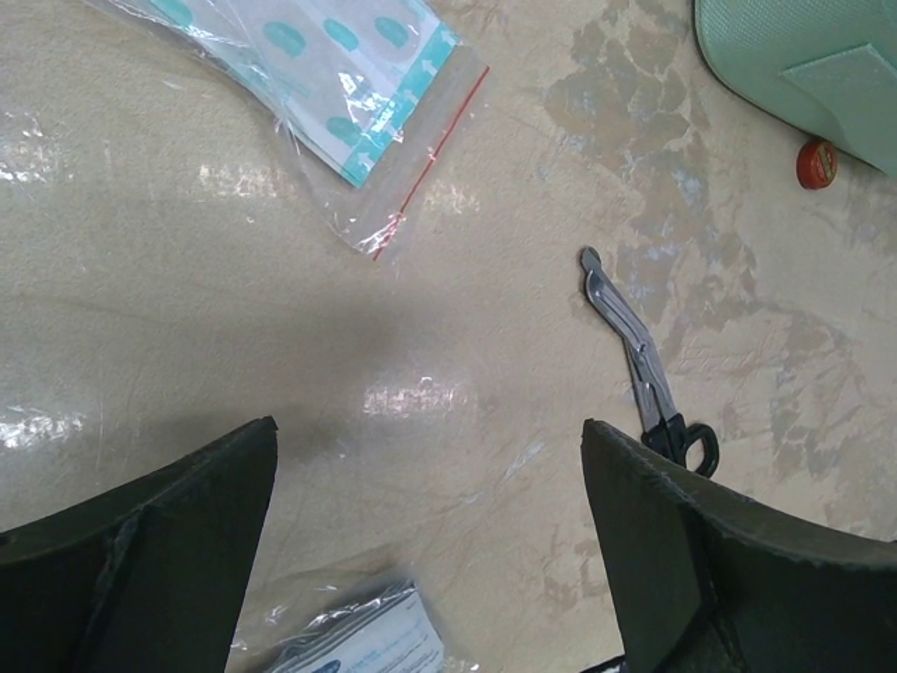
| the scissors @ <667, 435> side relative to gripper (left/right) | Right. |
